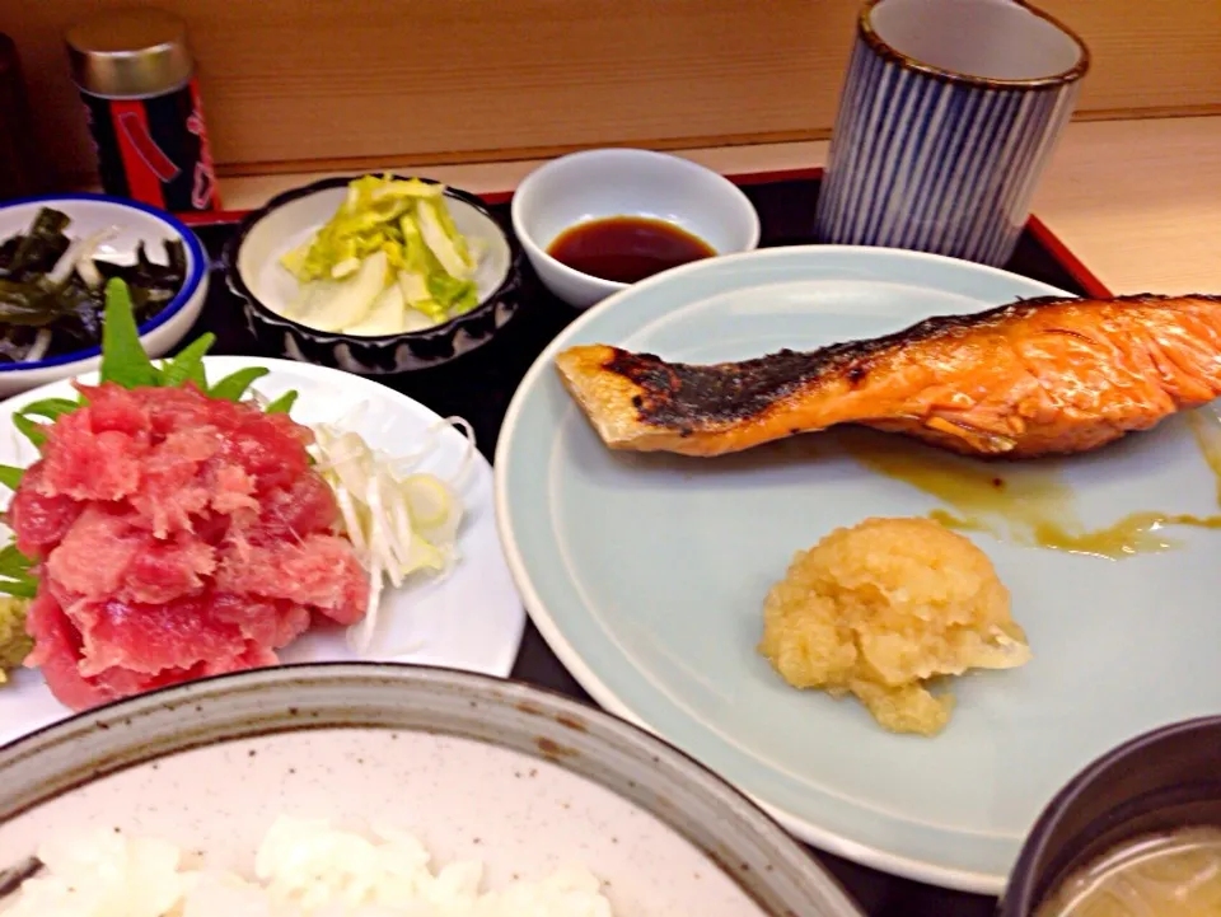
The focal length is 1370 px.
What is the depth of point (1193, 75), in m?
0.607
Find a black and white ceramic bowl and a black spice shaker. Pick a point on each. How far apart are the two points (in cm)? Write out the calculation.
Black and white ceramic bowl: at (356, 349), depth ~ 43.4 cm
Black spice shaker: at (143, 108), depth ~ 46.2 cm
Offset in the image plane ~ 11.3 cm
Depth offset = 46.2 - 43.4 = 2.8 cm
Total distance = sqrt(offset in the image plane**2 + depth offset**2) = sqrt(11.3**2 + 2.8**2) = 11.6 cm
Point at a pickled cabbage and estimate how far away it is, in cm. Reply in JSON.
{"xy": [396, 255], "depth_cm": 47.0}
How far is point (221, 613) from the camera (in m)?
0.364
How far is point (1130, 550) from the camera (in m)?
0.393
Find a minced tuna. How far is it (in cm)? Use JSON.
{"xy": [176, 542], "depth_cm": 36.0}
